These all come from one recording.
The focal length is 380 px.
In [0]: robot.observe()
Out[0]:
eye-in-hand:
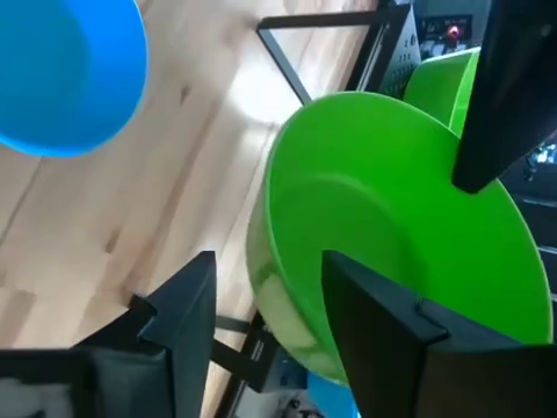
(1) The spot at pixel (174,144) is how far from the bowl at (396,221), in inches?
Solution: 8.6 inches
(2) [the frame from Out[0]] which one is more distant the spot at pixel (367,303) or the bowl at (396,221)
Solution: The bowl at (396,221)
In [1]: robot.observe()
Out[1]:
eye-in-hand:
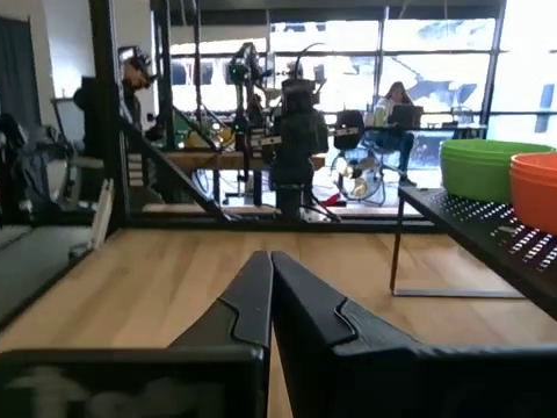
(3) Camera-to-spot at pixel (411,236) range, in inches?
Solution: 30.9 inches
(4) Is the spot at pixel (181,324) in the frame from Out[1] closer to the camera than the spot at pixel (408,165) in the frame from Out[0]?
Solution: No
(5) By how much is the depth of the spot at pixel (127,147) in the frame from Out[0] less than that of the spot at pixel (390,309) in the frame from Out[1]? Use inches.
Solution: 8.7 inches
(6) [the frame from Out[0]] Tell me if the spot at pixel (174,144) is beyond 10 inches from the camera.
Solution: Yes
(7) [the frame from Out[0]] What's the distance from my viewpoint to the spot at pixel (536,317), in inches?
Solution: 6.1 inches
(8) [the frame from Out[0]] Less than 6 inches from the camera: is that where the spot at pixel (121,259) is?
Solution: No
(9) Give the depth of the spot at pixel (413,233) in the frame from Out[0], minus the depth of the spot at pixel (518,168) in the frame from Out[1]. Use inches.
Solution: -7.3 inches
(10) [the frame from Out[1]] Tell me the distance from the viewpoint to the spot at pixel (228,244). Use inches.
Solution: 28.1 inches
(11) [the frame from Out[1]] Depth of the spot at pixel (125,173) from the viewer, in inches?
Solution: 29.9 inches
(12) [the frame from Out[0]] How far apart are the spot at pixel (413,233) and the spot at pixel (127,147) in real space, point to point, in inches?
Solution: 8.7 inches
